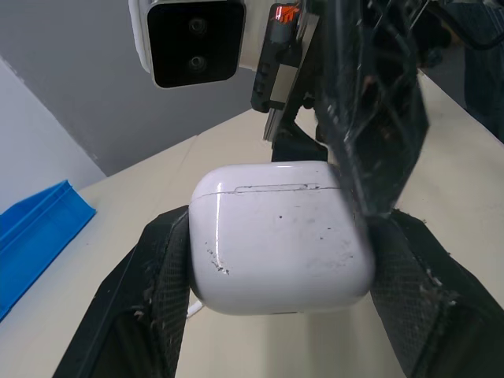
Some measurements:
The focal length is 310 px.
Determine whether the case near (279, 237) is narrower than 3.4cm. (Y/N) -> N
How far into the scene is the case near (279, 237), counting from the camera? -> 0.077m
